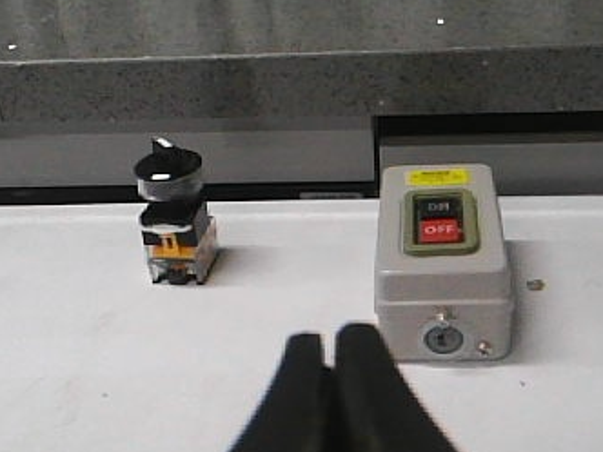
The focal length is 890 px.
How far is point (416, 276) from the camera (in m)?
0.377
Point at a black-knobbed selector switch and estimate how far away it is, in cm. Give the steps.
Pixel: (169, 215)
Endpoints: (166, 139), (184, 283)
Apparent span = √((184 − 166)² + (283 − 139)²) = 145 px
True span ≈ 7.7 cm
Depth = focal length × true span ÷ apparent span = 890 × 7.7 ÷ 145 = 47.3 cm
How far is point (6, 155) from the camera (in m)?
0.560
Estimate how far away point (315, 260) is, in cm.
48.4
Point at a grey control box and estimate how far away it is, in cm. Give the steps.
Pixel: (442, 260)
Endpoints: (375, 263), (511, 263)
Apparent span = 511 − 375 = 136 px
True span ≈ 5.8 cm
Depth = focal length × true span ÷ apparent span = 890 × 5.8 ÷ 136 = 38.0 cm
